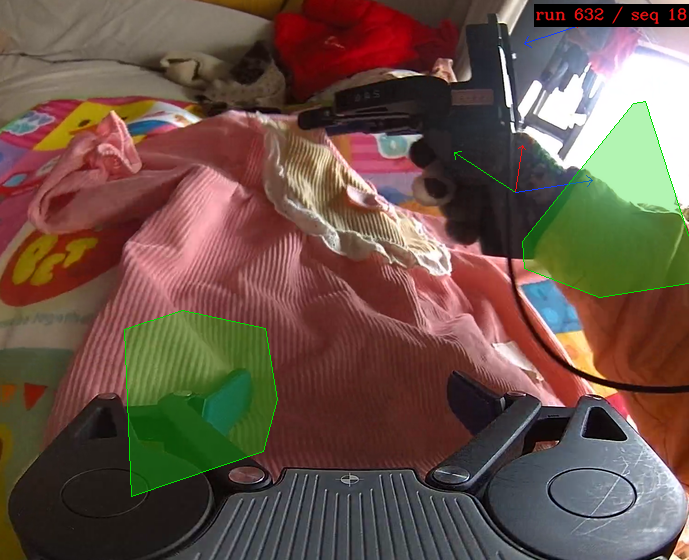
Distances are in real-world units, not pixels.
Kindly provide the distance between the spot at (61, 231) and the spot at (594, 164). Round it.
about 311 cm

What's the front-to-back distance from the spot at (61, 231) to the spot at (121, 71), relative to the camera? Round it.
about 51 cm

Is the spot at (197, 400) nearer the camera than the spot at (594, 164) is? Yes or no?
yes

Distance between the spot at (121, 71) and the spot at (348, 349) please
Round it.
about 104 cm

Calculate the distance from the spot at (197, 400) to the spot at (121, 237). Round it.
about 16 cm

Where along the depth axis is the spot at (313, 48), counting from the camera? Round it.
about 84 cm

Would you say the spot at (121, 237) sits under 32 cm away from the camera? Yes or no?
yes

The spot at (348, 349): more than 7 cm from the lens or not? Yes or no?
yes

